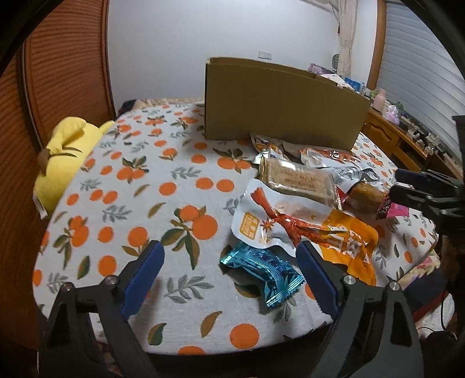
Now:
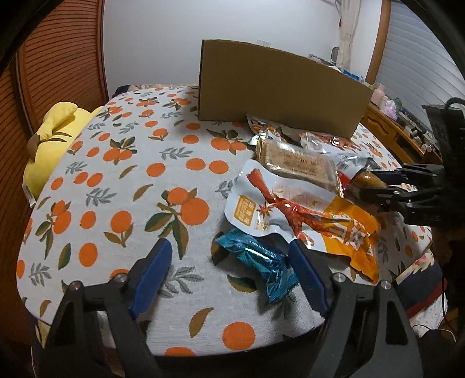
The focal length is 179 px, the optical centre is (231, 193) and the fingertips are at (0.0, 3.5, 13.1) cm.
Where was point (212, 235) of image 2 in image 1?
[220, 248]
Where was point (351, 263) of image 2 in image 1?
[348, 271]
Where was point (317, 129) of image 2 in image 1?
[318, 144]
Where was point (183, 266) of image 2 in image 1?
[195, 275]
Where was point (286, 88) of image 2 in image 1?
[286, 106]
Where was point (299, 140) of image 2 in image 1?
[300, 156]
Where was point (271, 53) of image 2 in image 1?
[271, 74]
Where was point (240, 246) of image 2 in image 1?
[245, 257]
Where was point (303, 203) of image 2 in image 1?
[302, 217]
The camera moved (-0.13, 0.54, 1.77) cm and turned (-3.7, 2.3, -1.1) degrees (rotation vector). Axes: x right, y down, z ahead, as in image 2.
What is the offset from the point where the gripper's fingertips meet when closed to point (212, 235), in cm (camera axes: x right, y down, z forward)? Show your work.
Same point in image 1: (220, 248)
Lens distortion: small
With the camera's turn undone = (220, 248) rotated by (3.7, -2.3, 1.1) degrees = (212, 235)
Shift in x = 212 - 212 = 0 px, too small to triangulate
Depth ≈ 13.4 cm
Right of the camera ≈ -1.5 cm
Down from the camera ≈ 3.3 cm
Offset = (right, down, depth) - fingertips = (-1.5, 3.3, 13.4) - (0.0, 3.5, 13.1) = (-1.5, -0.2, 0.3) cm
Is that point where the fingertips would close? yes
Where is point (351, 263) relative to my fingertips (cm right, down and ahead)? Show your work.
Same point in image 1: (348, 271)
Lens distortion: large, but it mostly cancels out here
With the camera's turn undone = (348, 271) rotated by (3.7, -2.3, 1.1) degrees = (334, 258)
Shift in x = 334 - 351 = -17 px
Pixels from centre = 334 - 231 = 103 px
Depth = (focal length × move right - pixels from centre × move ahead) / shift = (179 × (-0.13) - 103 × 1.77) / (-17) = (-23.27 - 182.31) / (-17) = -205.58 / (-17) = 12.1 cm
Right of the camera ≈ 10.4 cm
Down from the camera ≈ 6.1 cm
Offset = (right, down, depth) - fingertips = (10.4, 6.1, 12.1) - (0.0, 3.5, 13.1) = (10.4, 2.6, -1.0) cm
Is that point where the fingertips would close? no
